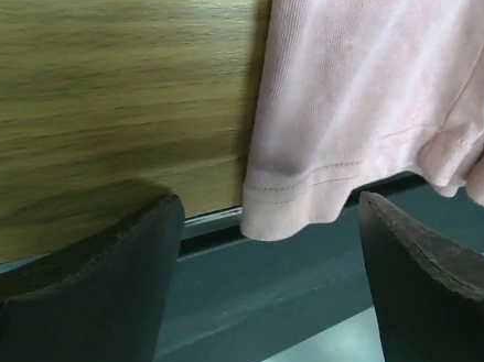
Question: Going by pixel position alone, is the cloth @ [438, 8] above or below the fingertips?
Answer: above

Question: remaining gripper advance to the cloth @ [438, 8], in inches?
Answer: 2.7 inches

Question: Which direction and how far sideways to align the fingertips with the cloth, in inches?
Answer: right: 2.6 inches

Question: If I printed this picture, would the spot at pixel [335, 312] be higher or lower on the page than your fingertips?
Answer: lower

